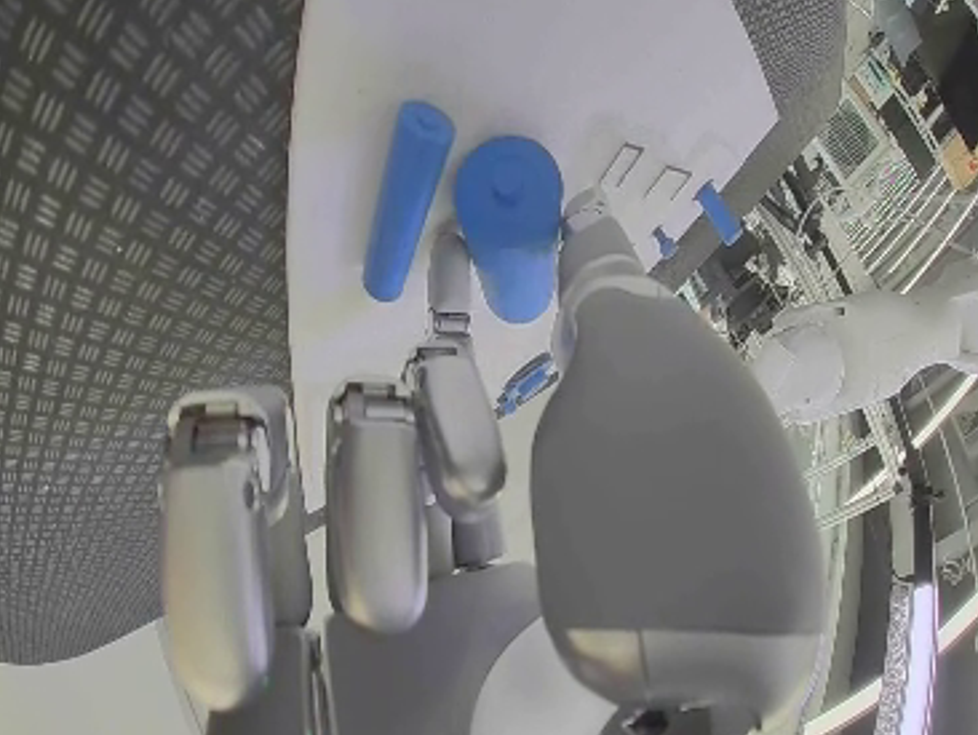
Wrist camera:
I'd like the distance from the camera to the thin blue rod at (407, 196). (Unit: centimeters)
It's about 8.5 cm away.
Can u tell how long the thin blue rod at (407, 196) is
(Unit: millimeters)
I'd put the thin blue rod at (407, 196) at 50 mm.
